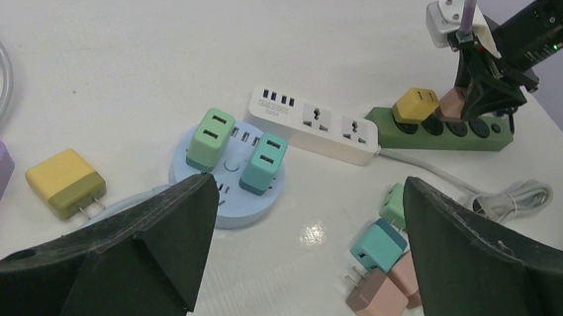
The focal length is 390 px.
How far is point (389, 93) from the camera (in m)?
0.57
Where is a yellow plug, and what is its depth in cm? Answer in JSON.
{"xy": [64, 180], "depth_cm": 30.4}
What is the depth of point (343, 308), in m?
0.37
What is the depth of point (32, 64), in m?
0.38
